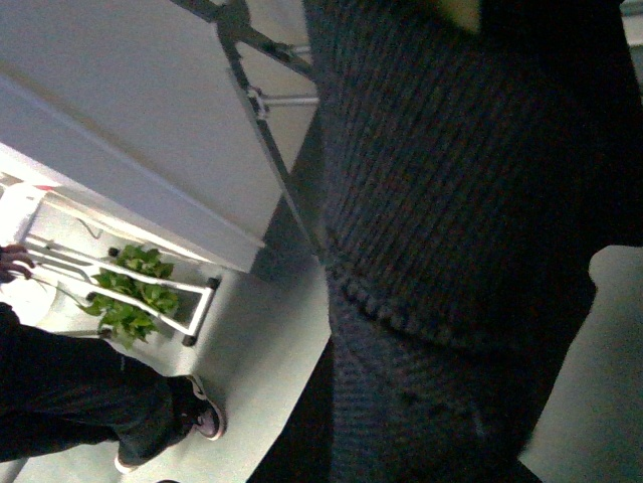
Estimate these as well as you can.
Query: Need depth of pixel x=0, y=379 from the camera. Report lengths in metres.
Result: 0.819
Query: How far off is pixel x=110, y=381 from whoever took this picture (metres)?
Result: 0.979
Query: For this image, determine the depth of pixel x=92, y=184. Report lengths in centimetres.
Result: 94.7
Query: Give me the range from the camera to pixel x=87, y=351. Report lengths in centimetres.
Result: 96.1
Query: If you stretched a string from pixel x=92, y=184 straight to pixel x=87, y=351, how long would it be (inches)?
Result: 15.9
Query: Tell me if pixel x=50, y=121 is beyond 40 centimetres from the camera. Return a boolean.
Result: true
